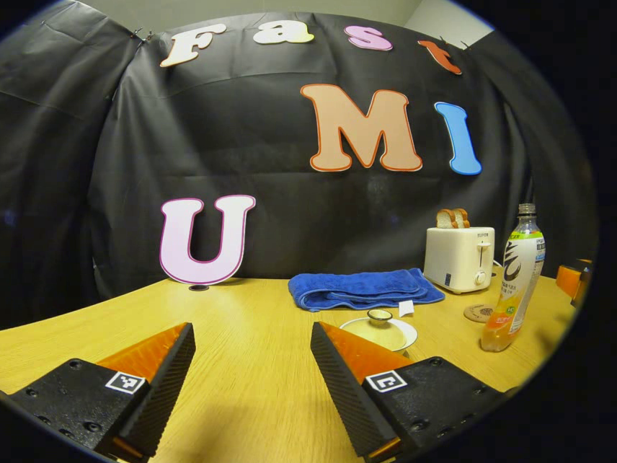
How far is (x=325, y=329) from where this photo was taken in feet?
0.458

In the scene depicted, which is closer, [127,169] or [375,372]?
[375,372]

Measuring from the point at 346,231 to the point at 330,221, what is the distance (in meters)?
0.059

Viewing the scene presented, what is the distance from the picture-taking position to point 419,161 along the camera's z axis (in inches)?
25.53

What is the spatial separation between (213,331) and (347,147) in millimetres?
609

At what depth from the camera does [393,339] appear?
19.0 centimetres

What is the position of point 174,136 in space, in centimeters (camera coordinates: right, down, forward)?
(-43.8, -37.2, 62.3)

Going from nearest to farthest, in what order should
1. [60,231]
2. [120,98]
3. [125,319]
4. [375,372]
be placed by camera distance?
[375,372]
[125,319]
[60,231]
[120,98]

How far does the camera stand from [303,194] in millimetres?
655

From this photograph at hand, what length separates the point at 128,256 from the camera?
0.576m

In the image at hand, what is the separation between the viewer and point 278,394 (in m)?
0.180

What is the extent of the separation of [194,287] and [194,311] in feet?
0.601

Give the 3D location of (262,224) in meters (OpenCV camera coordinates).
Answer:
(-0.136, -0.023, 0.667)

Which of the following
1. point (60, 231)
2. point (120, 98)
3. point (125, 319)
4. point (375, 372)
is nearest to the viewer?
point (375, 372)

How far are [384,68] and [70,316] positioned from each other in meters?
1.171

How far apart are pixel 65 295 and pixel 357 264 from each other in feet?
3.130

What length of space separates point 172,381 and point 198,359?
19.6 cm

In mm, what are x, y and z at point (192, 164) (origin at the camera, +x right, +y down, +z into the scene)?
(-365, -247, 643)

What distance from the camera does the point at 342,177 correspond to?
646 millimetres

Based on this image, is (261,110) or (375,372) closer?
(375,372)

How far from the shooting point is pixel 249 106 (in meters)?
0.614

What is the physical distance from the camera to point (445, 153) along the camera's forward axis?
2.144 ft

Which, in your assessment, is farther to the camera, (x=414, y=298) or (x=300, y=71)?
(x=300, y=71)
